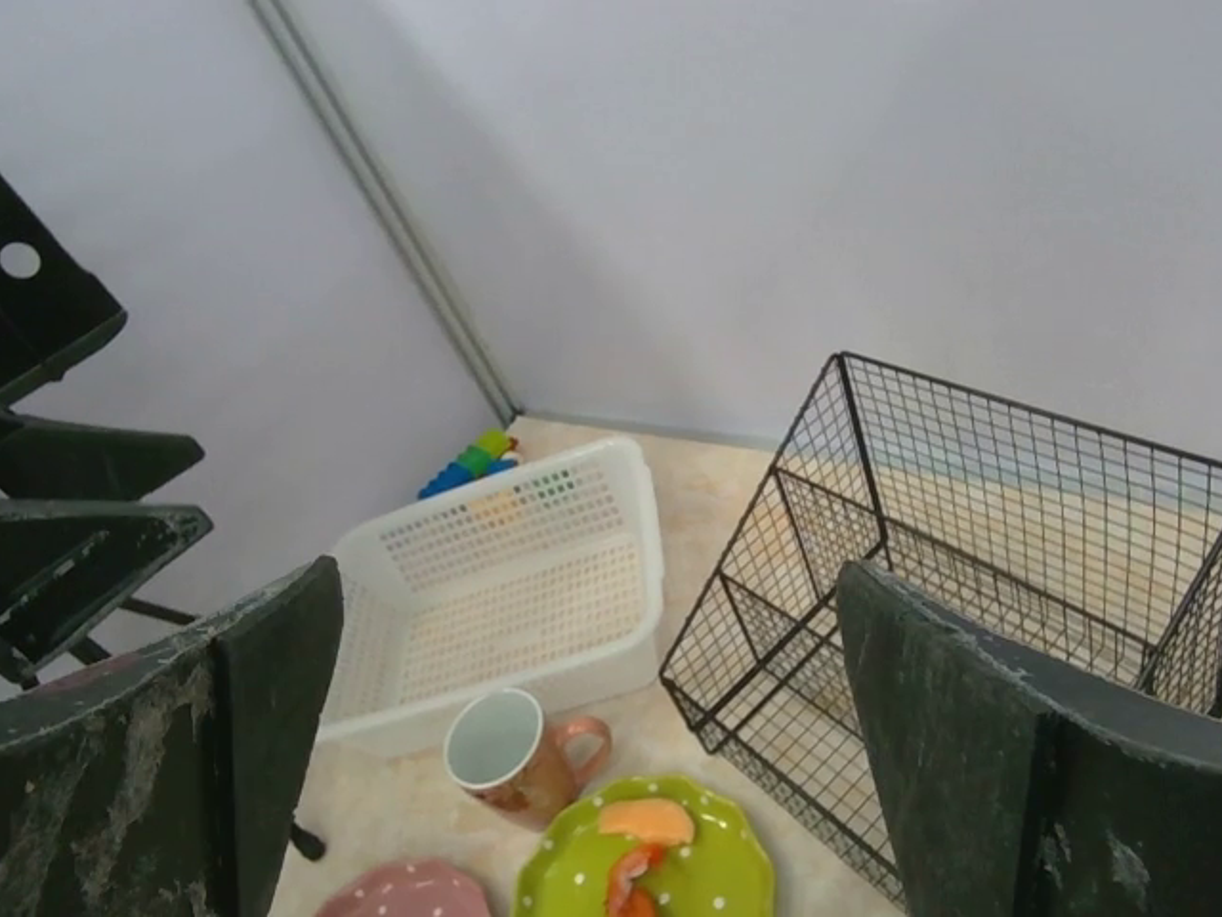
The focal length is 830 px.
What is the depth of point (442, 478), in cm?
99.1
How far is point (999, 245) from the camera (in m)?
0.62
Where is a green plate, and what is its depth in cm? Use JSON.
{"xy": [713, 877], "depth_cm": 56.7}
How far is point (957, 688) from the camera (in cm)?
10.0
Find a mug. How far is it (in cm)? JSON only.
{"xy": [533, 788], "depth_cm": 59.5}
